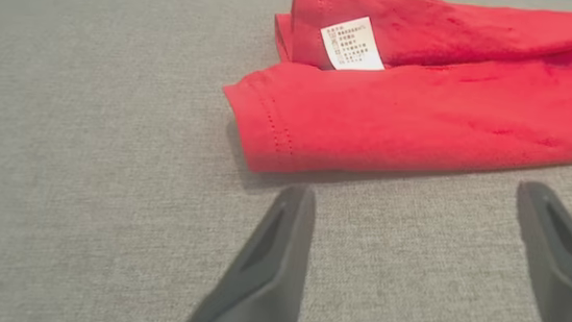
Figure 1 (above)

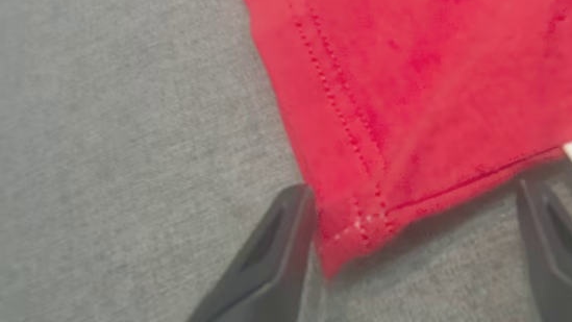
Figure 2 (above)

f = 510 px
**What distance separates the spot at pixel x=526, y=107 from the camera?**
0.107 meters

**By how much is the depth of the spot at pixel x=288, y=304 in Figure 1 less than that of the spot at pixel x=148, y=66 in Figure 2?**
0.078 meters

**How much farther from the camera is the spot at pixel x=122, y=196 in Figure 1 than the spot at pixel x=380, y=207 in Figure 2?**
0.109 meters

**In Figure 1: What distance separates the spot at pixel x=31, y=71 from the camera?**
0.297 meters

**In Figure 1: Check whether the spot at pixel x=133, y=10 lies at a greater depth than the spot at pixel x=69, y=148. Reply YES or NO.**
YES

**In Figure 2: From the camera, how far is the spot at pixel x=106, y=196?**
0.149 meters

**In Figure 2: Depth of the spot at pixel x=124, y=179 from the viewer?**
0.148 meters

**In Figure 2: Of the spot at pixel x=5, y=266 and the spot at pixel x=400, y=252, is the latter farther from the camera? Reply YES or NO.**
NO

